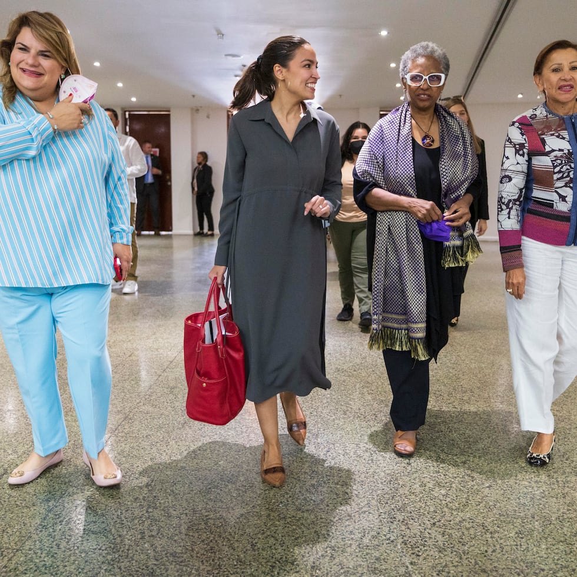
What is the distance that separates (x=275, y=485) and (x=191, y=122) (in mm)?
14819

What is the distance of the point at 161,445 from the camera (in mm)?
2469

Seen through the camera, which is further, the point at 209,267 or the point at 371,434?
the point at 209,267

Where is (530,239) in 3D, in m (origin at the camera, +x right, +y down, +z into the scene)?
(0.97, -0.20, 2.32)

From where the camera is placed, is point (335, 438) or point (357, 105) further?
point (357, 105)

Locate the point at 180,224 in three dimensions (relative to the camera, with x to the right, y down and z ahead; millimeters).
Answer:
(-3009, -1779, 16141)

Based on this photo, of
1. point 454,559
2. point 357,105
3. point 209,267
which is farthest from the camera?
point 357,105

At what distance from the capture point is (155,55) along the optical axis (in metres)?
9.71

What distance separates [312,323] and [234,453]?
2.26 feet

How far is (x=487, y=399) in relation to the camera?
10.0 feet

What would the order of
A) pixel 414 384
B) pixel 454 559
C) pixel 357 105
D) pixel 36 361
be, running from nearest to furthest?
pixel 454 559 < pixel 36 361 < pixel 414 384 < pixel 357 105

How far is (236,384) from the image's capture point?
6.93 feet

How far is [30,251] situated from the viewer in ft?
6.16

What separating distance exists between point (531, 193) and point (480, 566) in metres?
1.41

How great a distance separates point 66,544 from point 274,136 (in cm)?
149

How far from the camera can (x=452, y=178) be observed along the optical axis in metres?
2.29

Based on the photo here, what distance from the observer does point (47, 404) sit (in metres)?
2.09

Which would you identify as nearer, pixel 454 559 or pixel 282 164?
pixel 454 559

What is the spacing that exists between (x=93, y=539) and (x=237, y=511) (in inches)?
18.2

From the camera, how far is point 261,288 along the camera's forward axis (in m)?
2.10

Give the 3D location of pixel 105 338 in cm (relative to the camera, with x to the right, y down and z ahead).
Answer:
(-65, 18, 205)

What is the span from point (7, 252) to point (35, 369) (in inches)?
16.9

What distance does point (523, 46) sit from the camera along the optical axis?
8.81m
